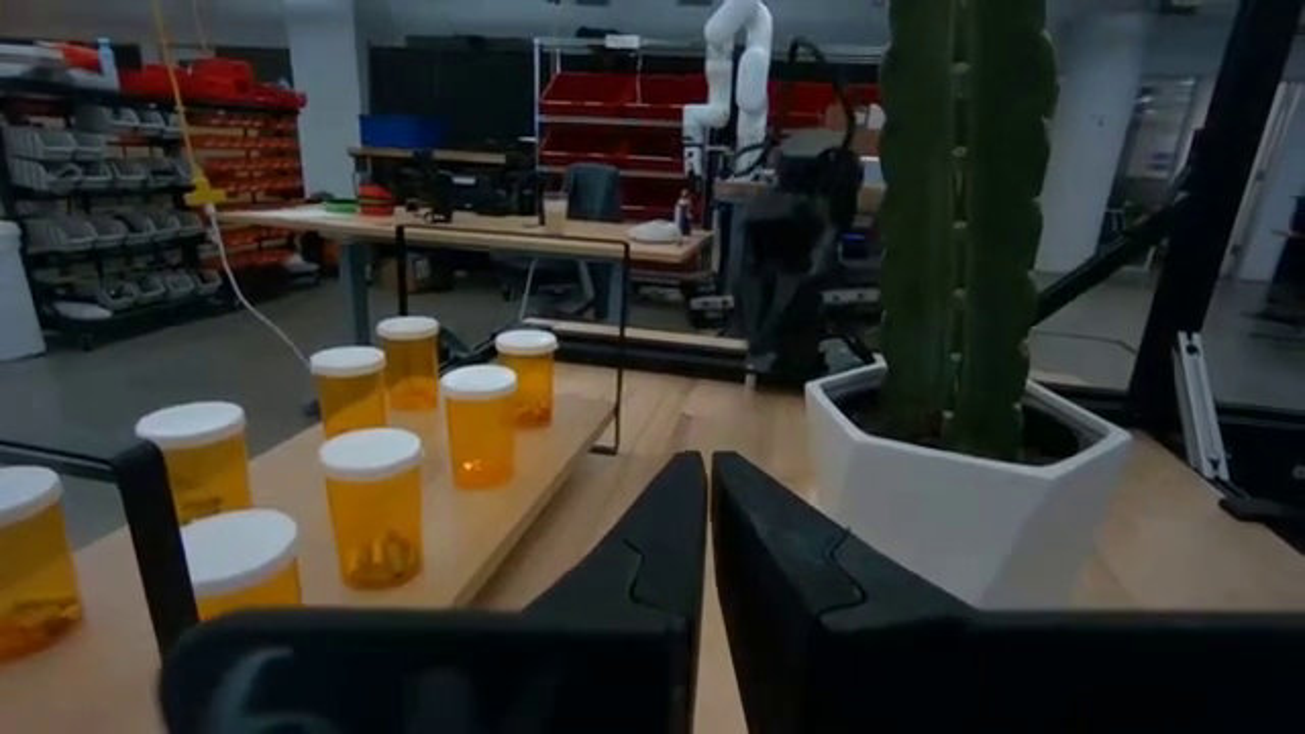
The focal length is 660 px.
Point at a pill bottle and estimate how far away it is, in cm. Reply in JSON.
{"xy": [37, 571], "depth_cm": 26.2}
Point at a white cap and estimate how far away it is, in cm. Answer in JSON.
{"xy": [370, 455], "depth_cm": 29.7}
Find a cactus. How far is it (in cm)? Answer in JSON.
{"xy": [967, 74], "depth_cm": 25.9}
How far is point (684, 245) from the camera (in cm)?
228.6
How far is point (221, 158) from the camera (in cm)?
405.8
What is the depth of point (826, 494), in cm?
33.0
